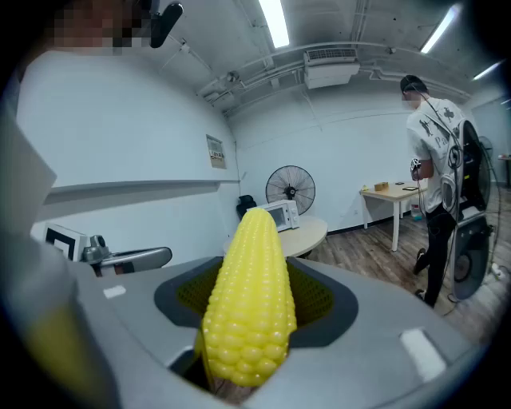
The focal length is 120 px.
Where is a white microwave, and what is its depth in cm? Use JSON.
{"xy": [282, 213], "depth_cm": 109.7}
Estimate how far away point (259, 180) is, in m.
2.419
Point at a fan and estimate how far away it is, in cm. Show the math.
Pixel: (290, 184)
Opposite edges: (268, 179), (315, 196)
Apparent size = √((315 - 268)² + (196 - 179)²) = 50 px
Physical size ≈ 76.7 cm
Depth = focal length × physical size / apparent size = 120 × 76.7 / 50 = 184.1 cm
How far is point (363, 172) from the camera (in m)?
1.774
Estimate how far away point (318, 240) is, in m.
0.748
